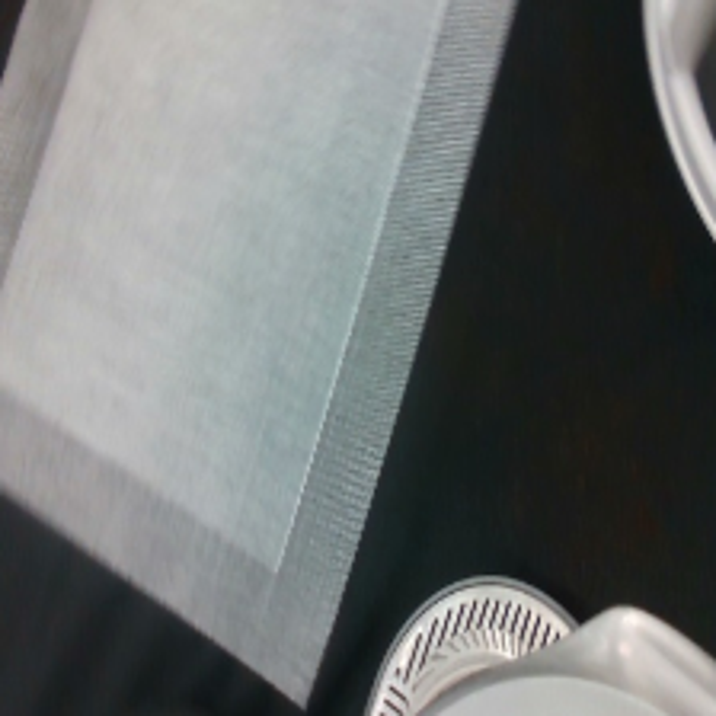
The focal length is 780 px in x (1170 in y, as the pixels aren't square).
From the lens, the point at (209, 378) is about 20.0 inches away.
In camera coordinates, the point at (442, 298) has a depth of 19.5 inches.
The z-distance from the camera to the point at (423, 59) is 20.1 inches.
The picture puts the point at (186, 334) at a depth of 20.2 inches.
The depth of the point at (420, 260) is 19.6 inches.
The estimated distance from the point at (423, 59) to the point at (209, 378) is 7.7 inches.
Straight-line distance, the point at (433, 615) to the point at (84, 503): 9.1 inches.
